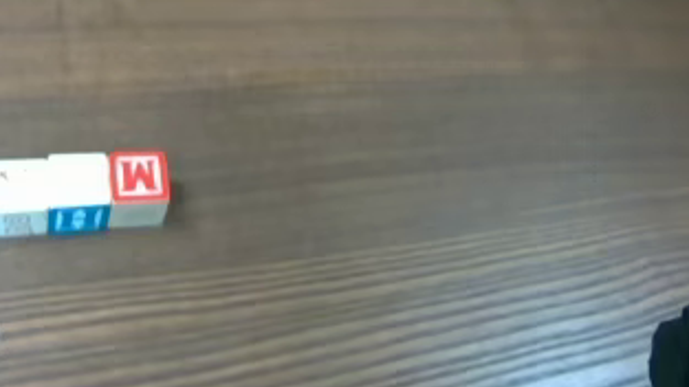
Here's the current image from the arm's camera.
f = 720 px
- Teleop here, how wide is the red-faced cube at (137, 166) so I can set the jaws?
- approx. 29 mm
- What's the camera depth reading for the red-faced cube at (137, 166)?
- approx. 381 mm
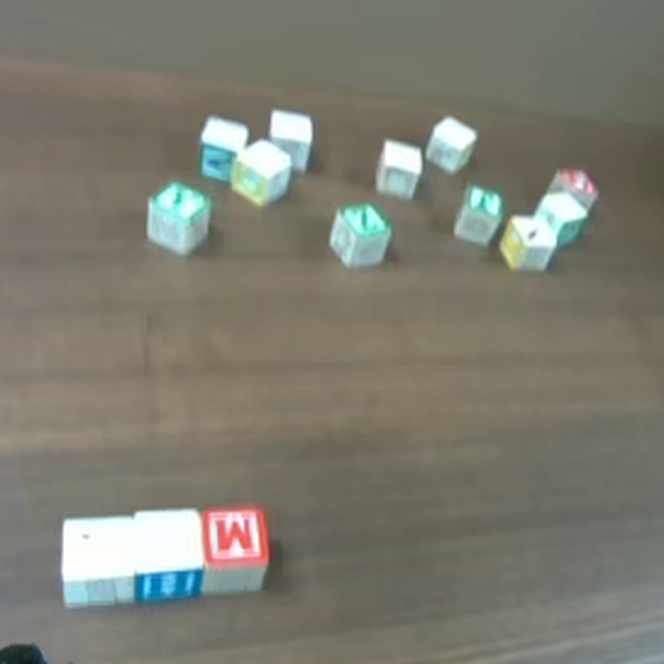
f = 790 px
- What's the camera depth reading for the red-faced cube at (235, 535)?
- approx. 381 mm
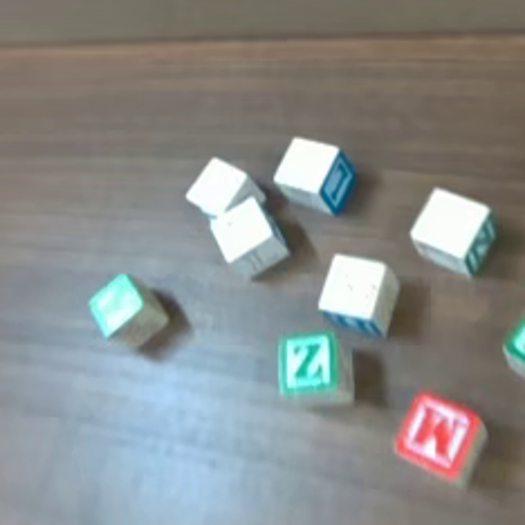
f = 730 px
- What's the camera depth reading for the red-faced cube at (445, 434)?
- approx. 321 mm
